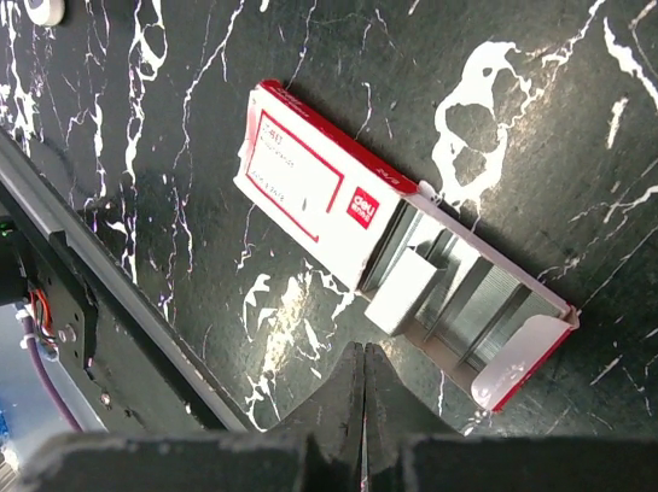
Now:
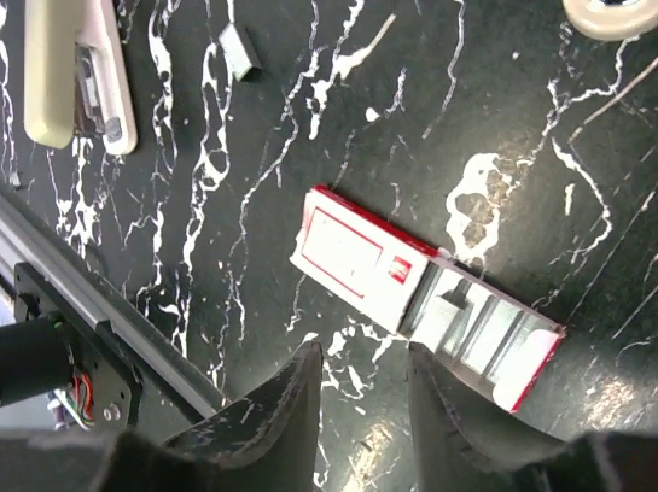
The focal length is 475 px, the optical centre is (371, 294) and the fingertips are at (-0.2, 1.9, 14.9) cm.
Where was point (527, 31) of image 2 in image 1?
out of view
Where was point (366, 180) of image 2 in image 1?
[330, 76]
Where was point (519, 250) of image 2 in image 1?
[530, 195]
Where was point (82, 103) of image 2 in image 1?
out of view
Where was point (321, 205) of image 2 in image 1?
[269, 109]
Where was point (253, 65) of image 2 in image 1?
out of view
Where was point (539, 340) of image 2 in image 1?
[539, 328]
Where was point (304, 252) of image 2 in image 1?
[250, 172]
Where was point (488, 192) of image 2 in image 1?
[494, 103]
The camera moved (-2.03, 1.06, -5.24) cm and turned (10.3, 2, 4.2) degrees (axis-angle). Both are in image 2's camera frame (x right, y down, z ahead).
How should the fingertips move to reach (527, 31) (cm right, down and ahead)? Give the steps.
In image 1: out of view, so can't triangulate
Depth ≈ 16.4 cm
Right of the camera = (x - centre x) · depth / focal length = (527 - 371) · 16.4 / 475 = 5.4 cm
Down from the camera = (y - centre y) · depth / focal length = (31 - 294) · 16.4 / 475 = -9.1 cm
Offset = (right, down, depth) - fingertips = (5.4, -9.1, 16.4) - (-0.2, 1.9, 14.9) = (5.6, -11.0, 1.5) cm
Between the fingers? no
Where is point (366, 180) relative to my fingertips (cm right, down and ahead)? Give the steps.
In image 1: (330, 76)
Lens distortion: small
Without the rotation = (330, 76) rotated by (-10.3, -2, -4.2) degrees = (304, 176)
Parallax in x = 304 - 366 = -62 px
Pixels from centre = 304 - 371 = -67 px
Depth = (focal length · move right - pixels from centre · move ahead) / parallax = (475 · (-2.03) - (-67) · (-5.24)) / (-62) = (-964.25 - 351.08) / (-62) = -1315.33 / (-62) = 21.2 cm
Right of the camera = (x - centre x) · depth / focal length = (366 - 371) · 21.2 / 475 = -0.2 cm
Down from the camera = (y - centre y) · depth / focal length = (180 - 294) · 21.2 / 475 = -5.1 cm
Offset = (right, down, depth) - fingertips = (-0.2, -5.1, 21.2) - (-0.2, 1.9, 14.9) = (0.0, -7.0, 6.3) cm
Between the fingers? no
